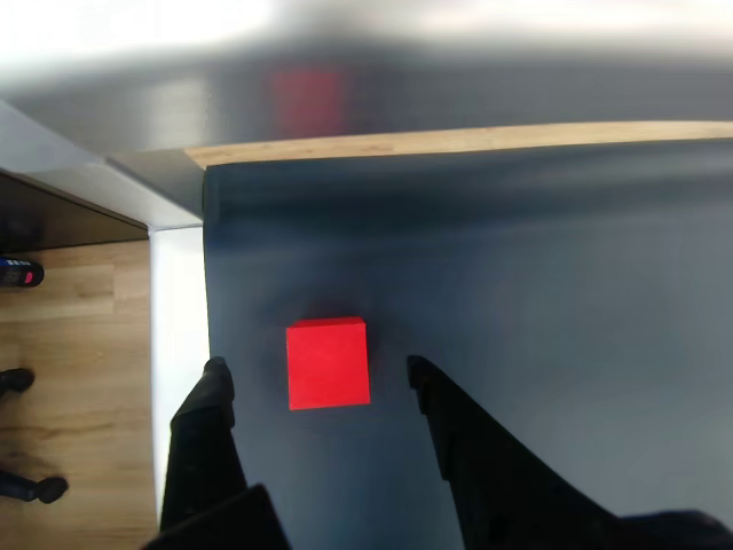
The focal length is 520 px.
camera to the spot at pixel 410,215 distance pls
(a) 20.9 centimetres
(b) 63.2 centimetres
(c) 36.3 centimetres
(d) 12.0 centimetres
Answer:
(a) 20.9 centimetres
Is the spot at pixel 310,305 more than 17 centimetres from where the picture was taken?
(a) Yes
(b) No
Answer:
(a) Yes
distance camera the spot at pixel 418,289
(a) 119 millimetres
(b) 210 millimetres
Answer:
(b) 210 millimetres
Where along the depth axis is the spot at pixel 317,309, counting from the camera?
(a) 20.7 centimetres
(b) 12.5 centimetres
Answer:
(a) 20.7 centimetres
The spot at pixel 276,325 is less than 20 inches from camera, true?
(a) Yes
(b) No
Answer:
(a) Yes
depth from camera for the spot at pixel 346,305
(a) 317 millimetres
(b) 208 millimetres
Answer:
(b) 208 millimetres
